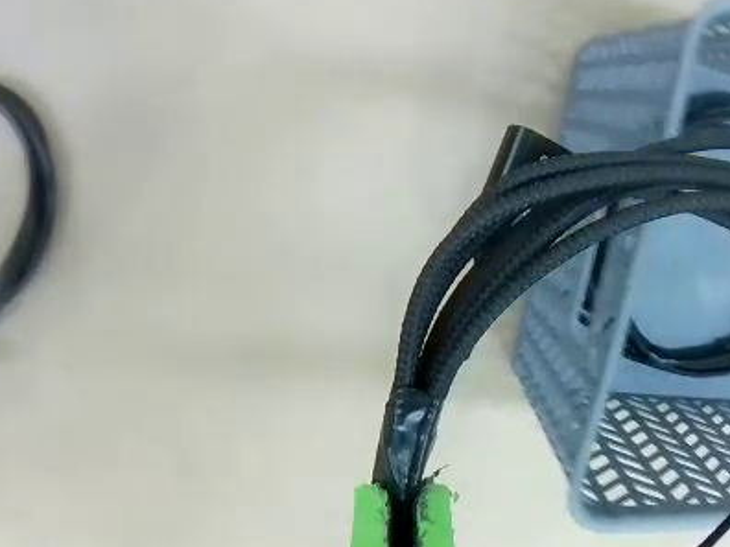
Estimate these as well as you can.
Point 198,201 appears at a camera distance of 328 mm.
A string stretched from point 80,67 to point 360,104 would measure 141 mm.
The distance between the camera and point 360,104 comes out to 321 mm.
The estimated depth of point 212,350 from the camera is 352 mm.
